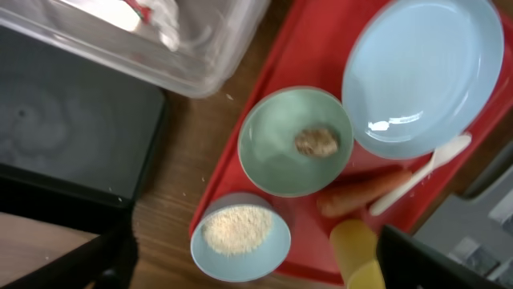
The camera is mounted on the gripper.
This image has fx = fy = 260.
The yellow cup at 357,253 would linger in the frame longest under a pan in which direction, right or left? Right
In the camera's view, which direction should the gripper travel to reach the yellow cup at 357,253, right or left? Right
